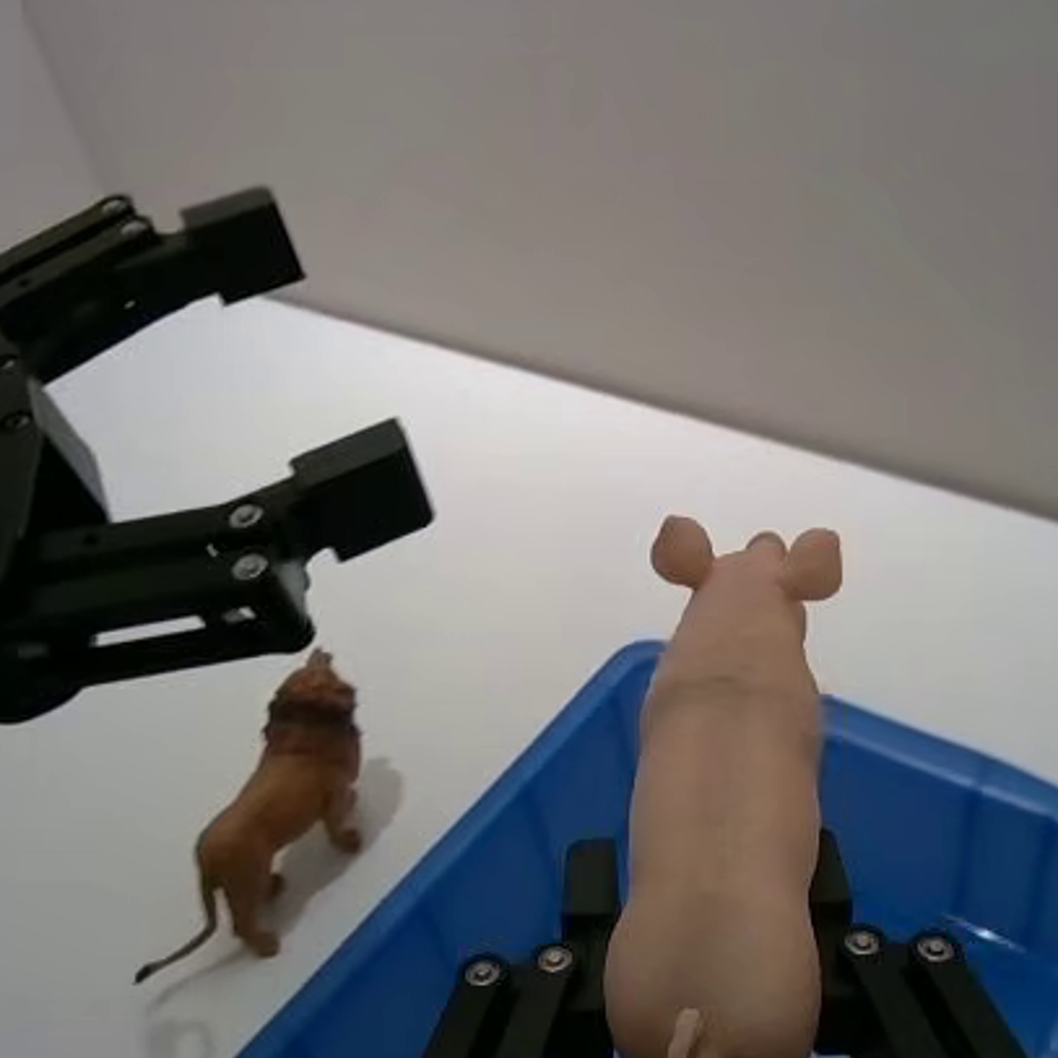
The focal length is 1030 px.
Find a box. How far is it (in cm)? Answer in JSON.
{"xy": [991, 846], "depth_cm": 30.4}
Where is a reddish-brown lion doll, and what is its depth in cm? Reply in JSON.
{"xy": [284, 794], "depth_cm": 35.2}
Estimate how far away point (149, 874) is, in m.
0.387
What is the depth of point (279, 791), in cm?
35.1
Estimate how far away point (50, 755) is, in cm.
43.8
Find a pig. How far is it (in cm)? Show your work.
Position in the image: (729, 765)
Endpoints: (633, 796), (820, 806)
Span in the image = sqrt((820 - 633)^2 + (806 - 796)^2) = 187 px
Actual span: about 2.9 cm
Depth = focal length * actual span / span in the image = 1030 * 2.9 / 187 = 16.0 cm
